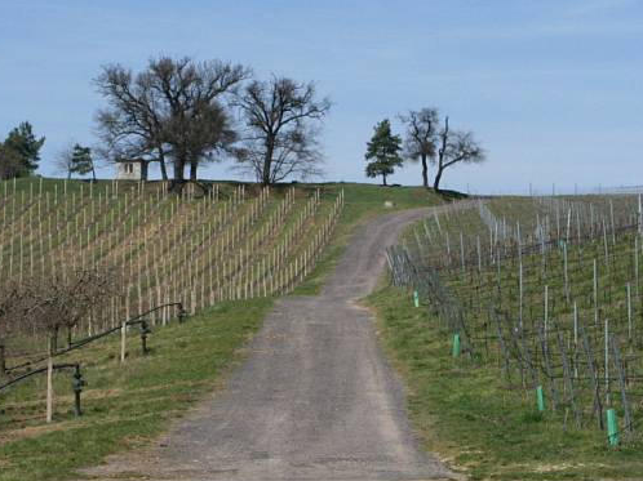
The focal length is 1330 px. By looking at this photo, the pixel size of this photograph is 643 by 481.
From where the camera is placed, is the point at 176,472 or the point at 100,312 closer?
the point at 176,472

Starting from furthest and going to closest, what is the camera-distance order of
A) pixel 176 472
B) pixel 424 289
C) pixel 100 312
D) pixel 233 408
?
pixel 100 312, pixel 424 289, pixel 233 408, pixel 176 472

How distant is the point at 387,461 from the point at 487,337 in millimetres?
16683

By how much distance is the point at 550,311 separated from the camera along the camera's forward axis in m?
44.6

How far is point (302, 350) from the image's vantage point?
38819 mm

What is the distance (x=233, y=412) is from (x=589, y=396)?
26.5 ft

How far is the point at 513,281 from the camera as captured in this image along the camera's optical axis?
2021 inches

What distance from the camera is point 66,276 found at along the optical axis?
203 ft

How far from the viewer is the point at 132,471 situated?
73.5ft

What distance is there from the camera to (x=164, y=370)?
35.7 m

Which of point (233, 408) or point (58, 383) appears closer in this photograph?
point (233, 408)

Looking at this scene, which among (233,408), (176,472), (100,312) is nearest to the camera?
(176,472)

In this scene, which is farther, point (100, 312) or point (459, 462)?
point (100, 312)

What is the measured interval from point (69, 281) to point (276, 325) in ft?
48.5

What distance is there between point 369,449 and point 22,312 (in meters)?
23.3

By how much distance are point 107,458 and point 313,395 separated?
27.9 ft

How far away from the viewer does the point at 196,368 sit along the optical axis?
35.1 meters

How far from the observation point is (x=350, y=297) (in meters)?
56.3

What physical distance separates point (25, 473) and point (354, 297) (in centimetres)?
3546

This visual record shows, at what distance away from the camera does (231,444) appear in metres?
25.3

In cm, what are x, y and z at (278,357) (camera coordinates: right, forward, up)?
(-121, 3739, -329)

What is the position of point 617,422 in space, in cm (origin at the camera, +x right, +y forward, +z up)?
(583, 2651, -359)

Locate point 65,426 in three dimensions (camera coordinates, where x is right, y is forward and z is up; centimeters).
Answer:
(-548, 2837, -398)
